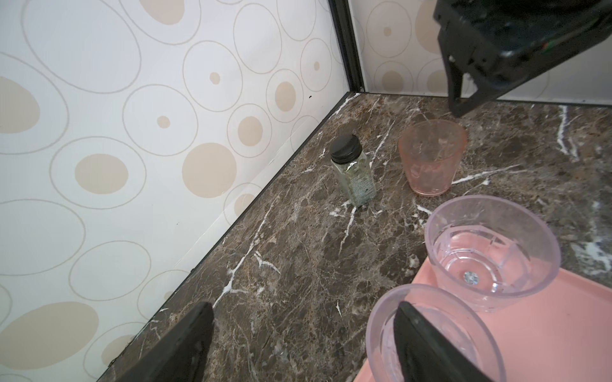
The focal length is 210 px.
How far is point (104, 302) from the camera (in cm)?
36.6
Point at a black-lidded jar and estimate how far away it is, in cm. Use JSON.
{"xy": [353, 171], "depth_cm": 29.5}
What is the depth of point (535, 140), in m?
0.294
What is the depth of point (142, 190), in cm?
35.8
